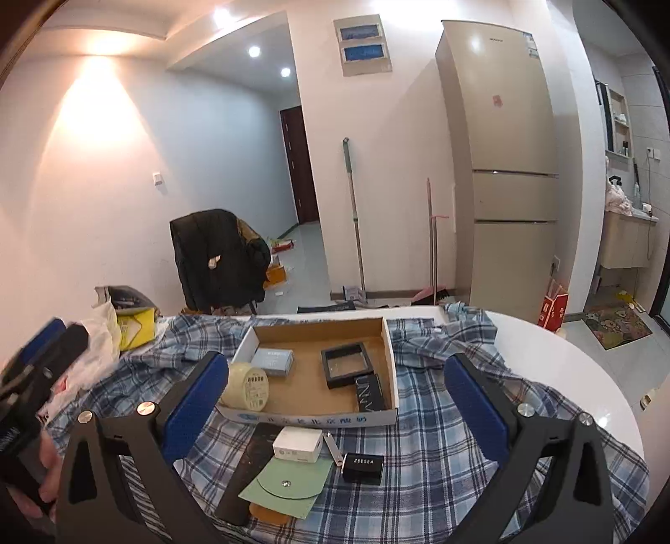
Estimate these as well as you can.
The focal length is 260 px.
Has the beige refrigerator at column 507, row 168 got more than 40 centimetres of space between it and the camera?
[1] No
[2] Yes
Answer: 2
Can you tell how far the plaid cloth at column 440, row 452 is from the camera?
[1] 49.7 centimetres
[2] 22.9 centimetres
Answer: 2
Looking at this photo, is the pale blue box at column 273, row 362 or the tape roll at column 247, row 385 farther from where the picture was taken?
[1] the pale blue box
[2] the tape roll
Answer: 1
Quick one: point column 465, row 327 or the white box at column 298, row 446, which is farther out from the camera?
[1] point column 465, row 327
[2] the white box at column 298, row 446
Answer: 1
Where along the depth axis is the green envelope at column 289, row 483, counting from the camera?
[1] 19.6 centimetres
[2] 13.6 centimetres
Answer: 1
